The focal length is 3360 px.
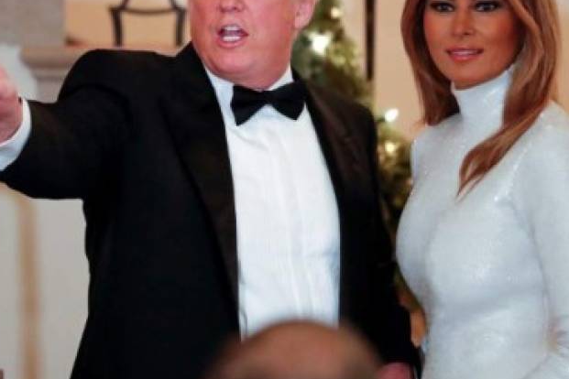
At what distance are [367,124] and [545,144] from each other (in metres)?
0.79

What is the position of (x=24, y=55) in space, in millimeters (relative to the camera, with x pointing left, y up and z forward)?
(667, 344, 8614)

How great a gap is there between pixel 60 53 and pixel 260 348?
5495 mm

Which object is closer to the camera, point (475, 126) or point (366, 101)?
point (475, 126)

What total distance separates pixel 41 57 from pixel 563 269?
387cm

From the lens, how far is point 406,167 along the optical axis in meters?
8.85

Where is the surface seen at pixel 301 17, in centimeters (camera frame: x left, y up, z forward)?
(-3, 28, 555)

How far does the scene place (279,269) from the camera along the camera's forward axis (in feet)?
17.0

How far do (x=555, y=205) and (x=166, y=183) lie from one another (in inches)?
25.2

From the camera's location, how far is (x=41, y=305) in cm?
859

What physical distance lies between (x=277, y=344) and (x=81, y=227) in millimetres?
5589

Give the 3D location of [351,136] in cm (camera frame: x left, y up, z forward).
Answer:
(-11, 9, 563)

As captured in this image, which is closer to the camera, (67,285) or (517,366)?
(517,366)

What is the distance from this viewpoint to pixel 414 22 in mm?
5364

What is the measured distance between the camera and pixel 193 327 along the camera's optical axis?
16.9 ft

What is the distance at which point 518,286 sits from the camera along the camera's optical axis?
500 cm

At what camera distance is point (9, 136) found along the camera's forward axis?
4765 mm

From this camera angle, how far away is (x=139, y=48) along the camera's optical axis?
8.83 meters

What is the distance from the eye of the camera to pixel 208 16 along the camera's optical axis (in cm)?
533

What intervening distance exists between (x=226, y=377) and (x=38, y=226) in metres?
5.55
